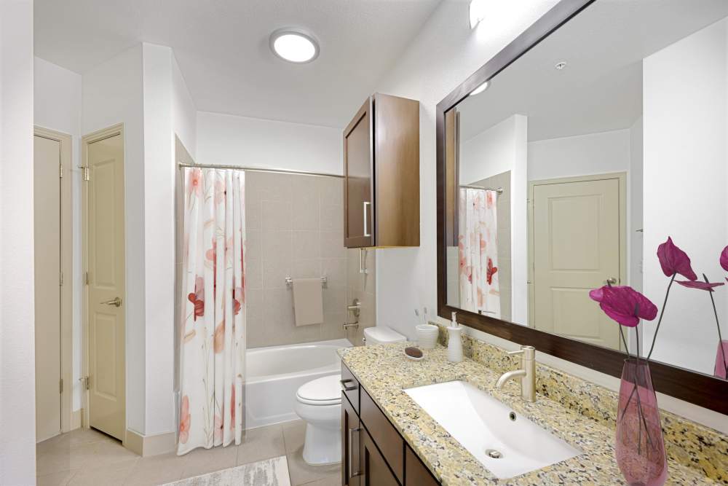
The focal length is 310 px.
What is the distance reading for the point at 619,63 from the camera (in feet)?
2.64

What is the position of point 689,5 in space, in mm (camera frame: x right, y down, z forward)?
(698, -510, 674)

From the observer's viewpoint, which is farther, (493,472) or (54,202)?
(54,202)

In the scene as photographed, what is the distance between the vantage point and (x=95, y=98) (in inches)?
89.5

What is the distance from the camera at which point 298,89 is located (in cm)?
254

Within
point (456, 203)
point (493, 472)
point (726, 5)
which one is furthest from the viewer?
point (456, 203)

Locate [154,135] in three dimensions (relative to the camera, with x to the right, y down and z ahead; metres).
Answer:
(-1.35, -0.69, 2.02)

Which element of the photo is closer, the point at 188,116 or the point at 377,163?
the point at 377,163

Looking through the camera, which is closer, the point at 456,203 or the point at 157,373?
the point at 456,203

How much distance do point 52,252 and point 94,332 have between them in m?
0.64

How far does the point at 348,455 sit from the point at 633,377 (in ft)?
3.90

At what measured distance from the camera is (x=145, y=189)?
201 cm

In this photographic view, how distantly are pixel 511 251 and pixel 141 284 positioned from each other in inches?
85.3

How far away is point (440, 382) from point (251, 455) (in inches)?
63.0

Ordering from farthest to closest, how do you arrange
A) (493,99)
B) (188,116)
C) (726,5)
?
(188,116)
(493,99)
(726,5)

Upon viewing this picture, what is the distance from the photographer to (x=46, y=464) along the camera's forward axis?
6.29 ft

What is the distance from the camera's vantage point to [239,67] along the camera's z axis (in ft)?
7.29

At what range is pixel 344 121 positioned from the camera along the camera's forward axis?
3227 millimetres

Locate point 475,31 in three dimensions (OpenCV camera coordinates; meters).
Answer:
(0.48, -0.92, 1.37)

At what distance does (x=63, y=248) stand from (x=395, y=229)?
7.98 feet

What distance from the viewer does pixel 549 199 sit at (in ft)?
3.22

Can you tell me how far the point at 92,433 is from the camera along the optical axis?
2.27 meters

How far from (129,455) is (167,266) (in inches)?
48.2
